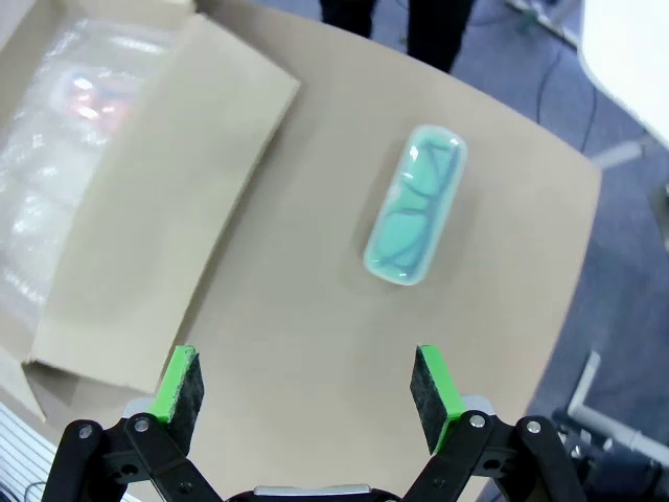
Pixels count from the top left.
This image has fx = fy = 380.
open gripper how much for the mint green case? 6.2 cm
Depth reading at the mint green case? 35.1 cm
